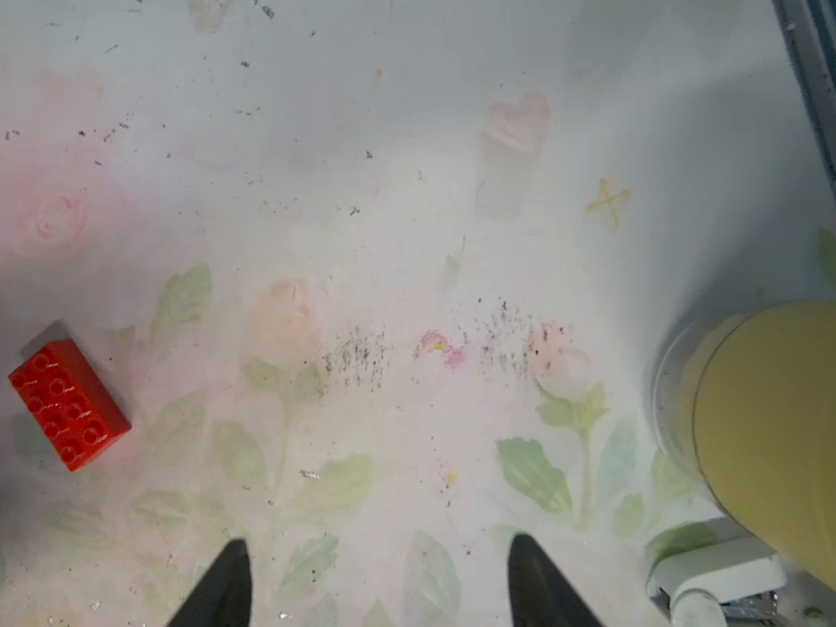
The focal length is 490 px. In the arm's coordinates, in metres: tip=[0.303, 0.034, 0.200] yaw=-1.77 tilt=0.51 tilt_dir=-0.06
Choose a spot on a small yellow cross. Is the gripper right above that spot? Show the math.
Small yellow cross: at (608, 199)
Spot straight below the gripper: (396, 387)
Gap right in the picture ≈ 0.122 m
Gap up in the picture ≈ 0.102 m
Picture right, in the arm's axes = (cos(yaw), sin(yaw)) = (cos(-1.77), sin(-1.77)) = (-0.198, -0.980)
Picture up, in the arm's axes = (-sin(yaw), cos(yaw)) = (0.980, -0.198)
Move = gap right · picture right + gap up · picture up = 0.122 · (-0.198, -0.980) + 0.102 · (0.980, -0.198) = (0.076, -0.140) m
Goal = tip + move = (0.303, 0.034) + (0.076, -0.140) = (0.379, -0.106) m
Length of the move = √(0.076² + (-0.140)²) = 0.159 m
Lined up (within 0.02 m)? 0.159 ≥ 0.02, so no
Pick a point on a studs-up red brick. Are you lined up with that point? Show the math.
Studs-up red brick: at (60, 388)
Spot straight below the gripper: (396, 387)
Gap right in the picture ≈ -0.192 m
Gap up in the picture ≈ -0.001 m
Picture right, in the arm's axes = (cos(yaw), sin(yaw)) = (cos(-1.77), sin(-1.77)) = (-0.198, -0.980)
Picture up, in the arm's axes = (-sin(yaw), cos(yaw)) = (0.980, -0.198)
Move = gap right · picture right + gap up · picture up = -0.192 · (-0.198, -0.980) + (-0.001) · (0.980, -0.198) = (0.037, 0.188) m
Goal = tip + move = (0.303, 0.034) + (0.037, 0.188) = (0.340, 0.222) m
Length of the move = √(0.037² + 0.188²) = 0.192 m
Lined up (within 0.02 m)? 0.192 ≥ 0.02, so no
